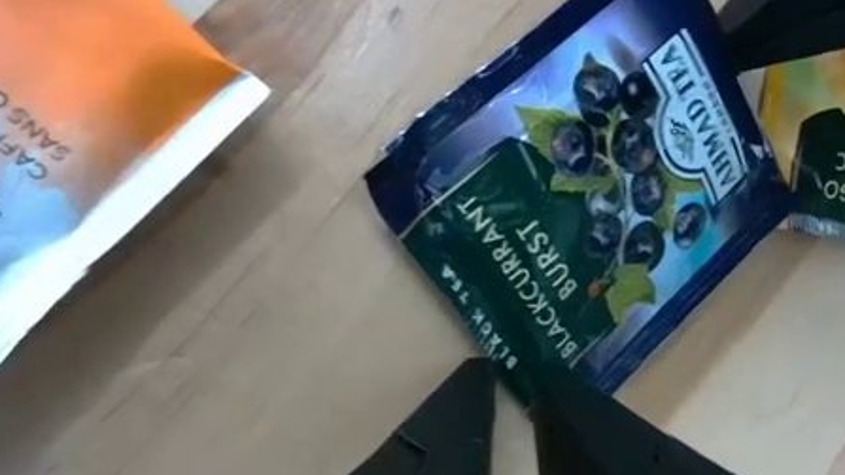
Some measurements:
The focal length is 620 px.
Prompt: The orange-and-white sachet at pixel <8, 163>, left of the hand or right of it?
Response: Left.

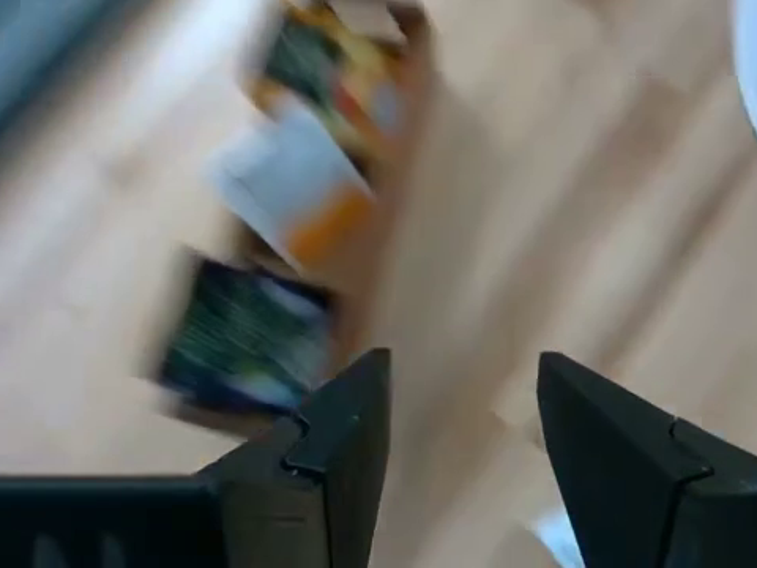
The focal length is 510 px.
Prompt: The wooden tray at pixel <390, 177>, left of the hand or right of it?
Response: Left.

